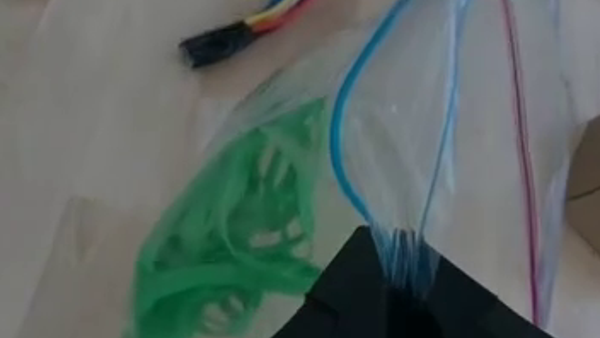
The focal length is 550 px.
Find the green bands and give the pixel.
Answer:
[225, 248]

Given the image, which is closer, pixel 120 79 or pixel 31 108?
pixel 31 108

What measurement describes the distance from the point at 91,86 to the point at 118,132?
2.7cm

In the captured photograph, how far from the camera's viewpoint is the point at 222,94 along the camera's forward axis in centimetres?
31.4

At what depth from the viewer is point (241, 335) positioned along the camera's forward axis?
18.8 cm

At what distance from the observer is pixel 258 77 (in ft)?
1.07

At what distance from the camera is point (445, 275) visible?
81 mm

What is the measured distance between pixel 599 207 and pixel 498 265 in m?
0.09

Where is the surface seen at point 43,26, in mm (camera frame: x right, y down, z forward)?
(-129, -72, 284)

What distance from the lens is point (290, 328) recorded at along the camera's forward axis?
0.07 meters

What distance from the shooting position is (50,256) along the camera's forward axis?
25.2 cm

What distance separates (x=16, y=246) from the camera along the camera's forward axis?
9.78 inches

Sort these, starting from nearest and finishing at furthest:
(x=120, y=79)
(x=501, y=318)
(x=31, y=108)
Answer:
(x=501, y=318) < (x=31, y=108) < (x=120, y=79)

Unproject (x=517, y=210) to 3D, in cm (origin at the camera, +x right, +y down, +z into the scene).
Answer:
(15.3, 2.9, 38.2)

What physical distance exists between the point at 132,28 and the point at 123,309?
0.485 ft

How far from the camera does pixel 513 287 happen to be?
0.36 m

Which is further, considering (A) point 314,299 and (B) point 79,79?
(B) point 79,79

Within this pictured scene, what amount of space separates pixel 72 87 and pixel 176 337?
0.15 meters
